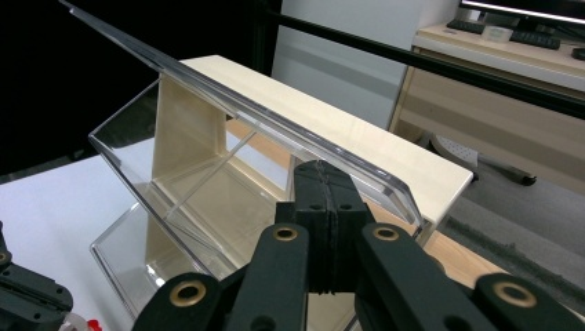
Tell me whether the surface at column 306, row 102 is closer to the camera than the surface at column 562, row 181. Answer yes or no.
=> Yes.
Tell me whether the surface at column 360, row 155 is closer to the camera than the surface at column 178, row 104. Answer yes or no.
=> Yes.
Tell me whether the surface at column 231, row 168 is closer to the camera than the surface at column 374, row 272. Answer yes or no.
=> No.
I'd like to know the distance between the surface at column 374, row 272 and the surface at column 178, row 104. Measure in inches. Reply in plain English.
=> Around 11.3 in, point to point.
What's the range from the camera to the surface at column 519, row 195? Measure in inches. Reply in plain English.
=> Somewhere near 63.2 in.
